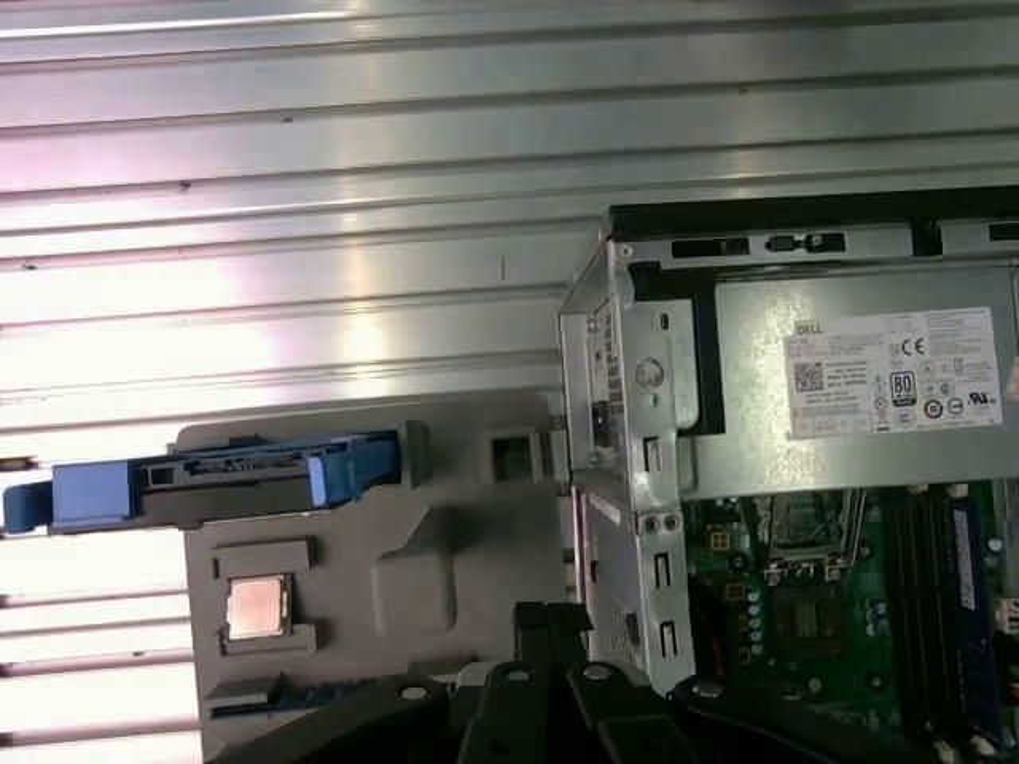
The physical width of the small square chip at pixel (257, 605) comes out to 3 cm.
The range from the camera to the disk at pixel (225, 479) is 22 cm.
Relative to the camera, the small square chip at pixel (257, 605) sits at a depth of 35 cm.
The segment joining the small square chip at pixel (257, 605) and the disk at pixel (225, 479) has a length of 17 cm.
